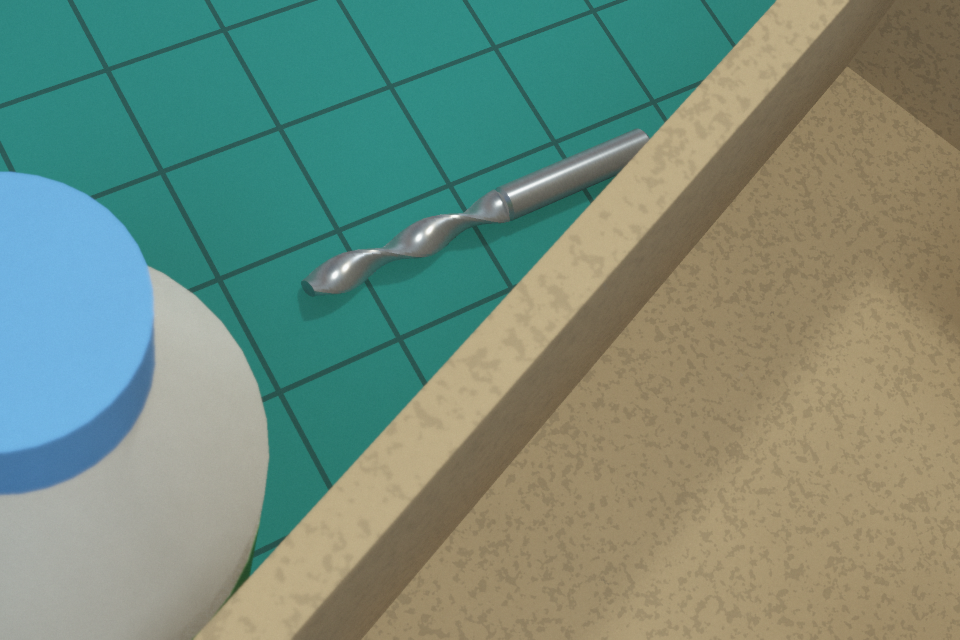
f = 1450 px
From the lens, the point at (268, 522) is about 27.8 centimeters away.
Measured in 3D, the distance from the point at (386, 563) to the point at (683, 172) is 6.4 centimeters.
The camera sees the point at (386, 563) at a depth of 19.2 centimeters.
